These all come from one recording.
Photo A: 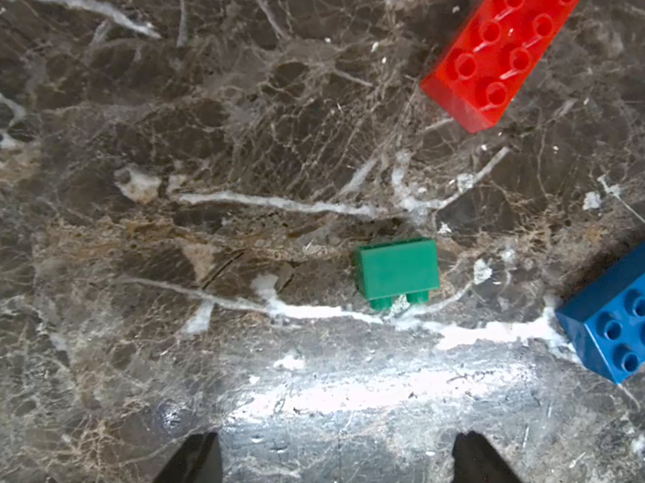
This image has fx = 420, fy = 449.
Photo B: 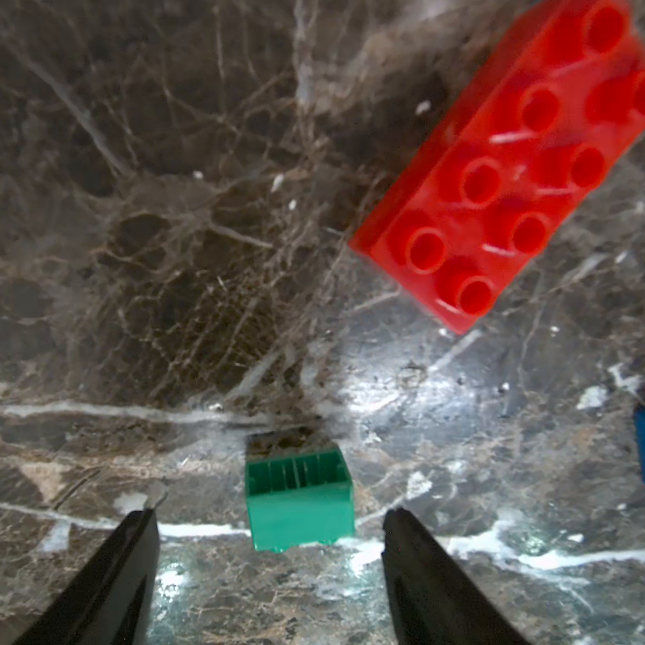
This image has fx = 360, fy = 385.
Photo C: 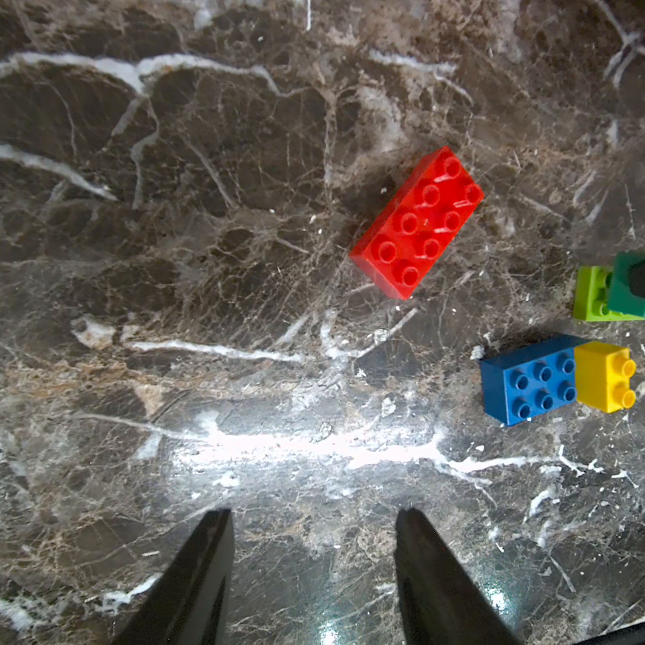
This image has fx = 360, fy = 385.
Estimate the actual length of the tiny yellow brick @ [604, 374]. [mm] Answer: About 35 mm
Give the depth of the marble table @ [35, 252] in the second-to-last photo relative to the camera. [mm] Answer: About 95 mm
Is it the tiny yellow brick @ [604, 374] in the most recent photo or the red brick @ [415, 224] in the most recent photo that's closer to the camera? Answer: The red brick
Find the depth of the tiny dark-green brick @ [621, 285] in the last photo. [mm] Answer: About 203 mm
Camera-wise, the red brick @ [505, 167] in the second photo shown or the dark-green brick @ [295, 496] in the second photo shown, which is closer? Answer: The red brick
